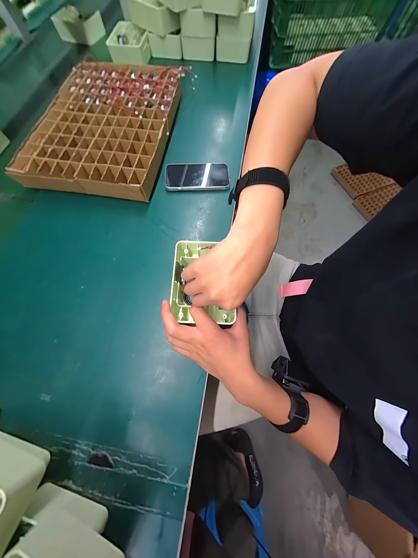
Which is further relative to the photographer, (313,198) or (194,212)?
(313,198)

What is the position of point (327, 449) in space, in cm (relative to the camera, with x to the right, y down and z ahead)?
(18.1, 25.9, 27.2)

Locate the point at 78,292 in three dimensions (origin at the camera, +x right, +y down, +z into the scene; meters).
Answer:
(-0.240, 0.025, 0.329)

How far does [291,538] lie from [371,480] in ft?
3.178

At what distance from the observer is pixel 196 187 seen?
15.87 inches

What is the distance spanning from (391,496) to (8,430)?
0.503 meters

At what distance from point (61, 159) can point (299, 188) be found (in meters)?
1.368

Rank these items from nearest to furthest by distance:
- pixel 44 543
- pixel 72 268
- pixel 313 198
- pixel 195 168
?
pixel 44 543 < pixel 72 268 < pixel 195 168 < pixel 313 198

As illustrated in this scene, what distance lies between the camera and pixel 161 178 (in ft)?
1.361

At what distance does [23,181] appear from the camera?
1.242ft

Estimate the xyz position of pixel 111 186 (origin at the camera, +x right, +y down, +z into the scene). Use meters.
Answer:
(-0.198, -0.186, 0.360)

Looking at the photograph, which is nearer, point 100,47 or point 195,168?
point 195,168

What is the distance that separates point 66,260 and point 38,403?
239 millimetres

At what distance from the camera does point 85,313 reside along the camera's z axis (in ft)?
1.044

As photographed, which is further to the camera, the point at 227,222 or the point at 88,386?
the point at 227,222

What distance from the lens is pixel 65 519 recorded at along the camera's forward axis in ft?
0.637

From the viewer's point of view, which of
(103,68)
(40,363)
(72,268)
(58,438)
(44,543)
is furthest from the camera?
(103,68)

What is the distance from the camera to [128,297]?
1.076 ft

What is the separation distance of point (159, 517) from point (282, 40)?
205.3 centimetres

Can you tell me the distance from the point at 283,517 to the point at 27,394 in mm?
1146

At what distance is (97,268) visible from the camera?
1.127ft

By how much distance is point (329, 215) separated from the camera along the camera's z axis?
4.126 feet

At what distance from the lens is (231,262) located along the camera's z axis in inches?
8.16
